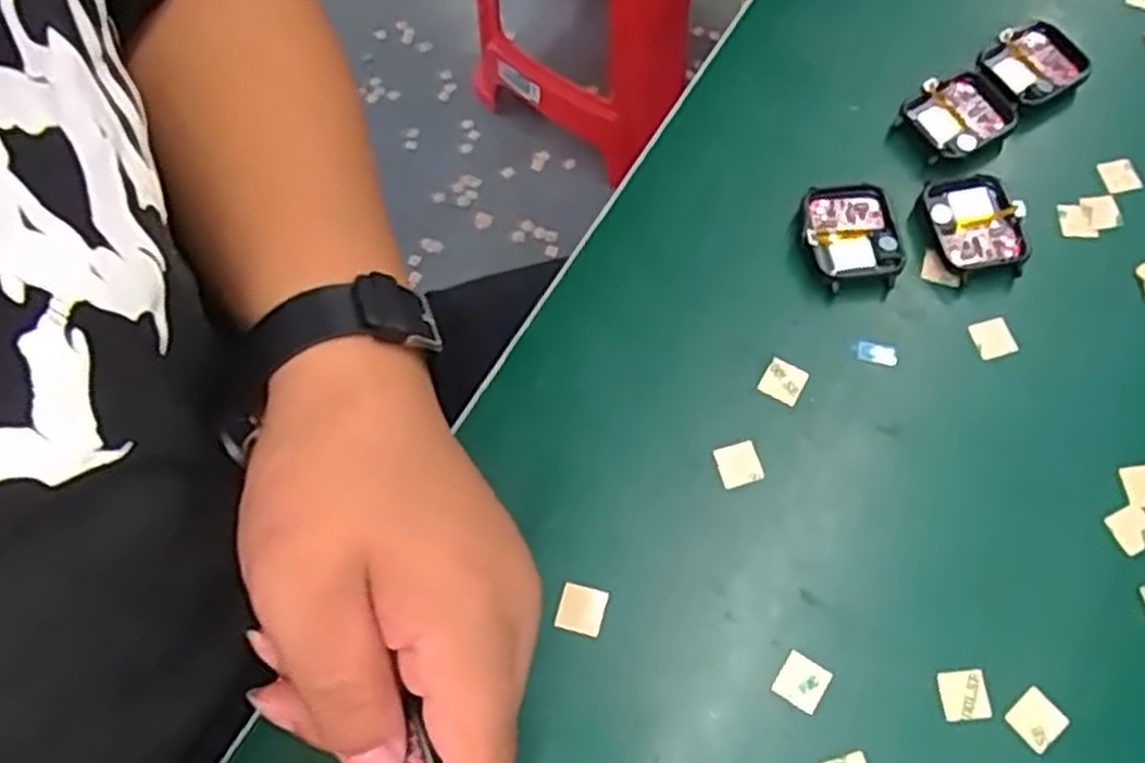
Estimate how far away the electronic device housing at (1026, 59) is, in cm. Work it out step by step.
Edge pixels: (1004, 28), (1069, 93)
Physical span ≈ 4.1 cm
Span in pixels = √((1069 − 1004)² + (93 − 28)²) = 92 px
Focal length ≈ 870 px
Depth = focal length × physical span ÷ span in pixels = 870 × 4.1 ÷ 92 = 38.8 cm
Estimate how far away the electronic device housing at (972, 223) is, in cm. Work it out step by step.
Edge pixels: (916, 210), (1025, 210)
Physical span ≈ 4.5 cm
Span in pixels = 1025 − 916 = 109 px
Depth = focal length × physical span ÷ span in pixels = 870 × 4.5 ÷ 109 = 35.9 cm
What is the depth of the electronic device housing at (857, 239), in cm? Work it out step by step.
Edge pixels: (835, 186), (835, 295)
Physical span ≈ 4.4 cm
Span in pixels = 295 − 186 = 109 px
Depth = focal length × physical span ÷ span in pixels = 870 × 4.4 ÷ 109 = 35.1 cm
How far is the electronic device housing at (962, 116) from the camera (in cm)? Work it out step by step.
Edge pixels: (1000, 93), (930, 163)
Physical span ≈ 4.3 cm
Span in pixels = √((1000 − 930)² + (163 − 93)²) = 99 px
Depth = focal length × physical span ÷ span in pixels = 870 × 4.3 ÷ 99 = 37.8 cm
